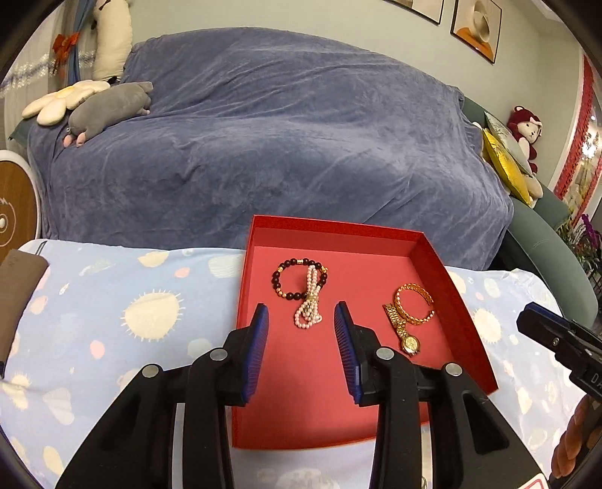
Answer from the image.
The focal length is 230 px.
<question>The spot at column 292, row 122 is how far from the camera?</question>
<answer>Around 786 mm</answer>
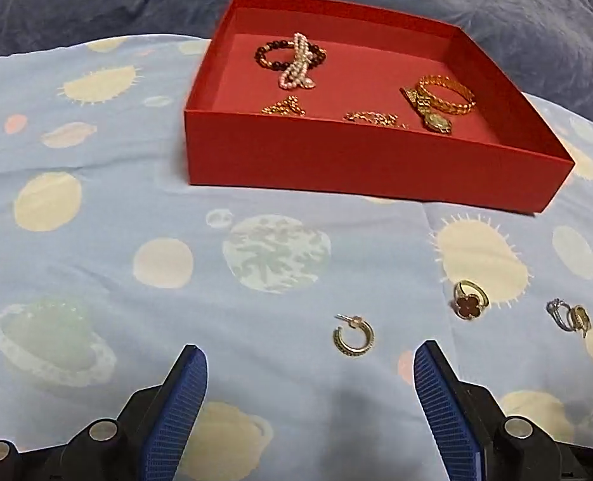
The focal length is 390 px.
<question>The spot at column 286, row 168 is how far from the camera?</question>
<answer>Around 210 mm</answer>
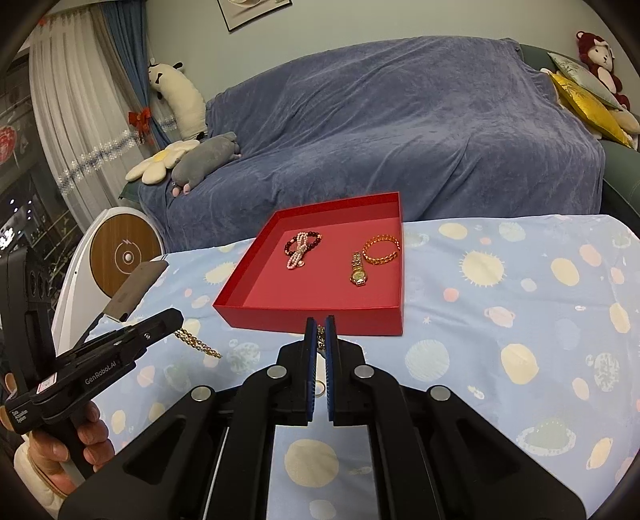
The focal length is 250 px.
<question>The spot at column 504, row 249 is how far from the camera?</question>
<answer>Around 283 mm</answer>
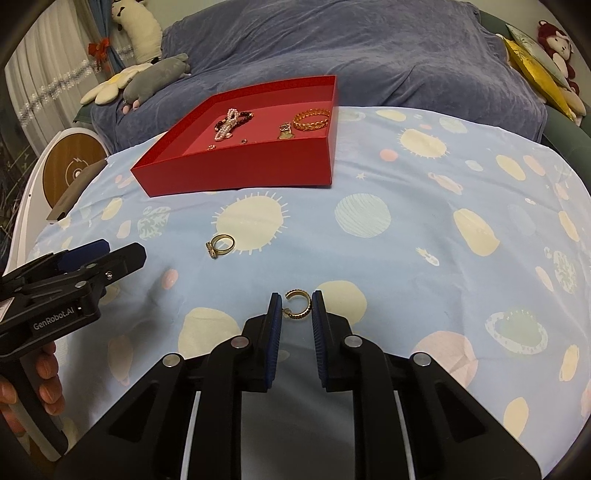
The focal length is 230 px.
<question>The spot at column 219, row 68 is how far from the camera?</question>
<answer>Around 861 mm</answer>
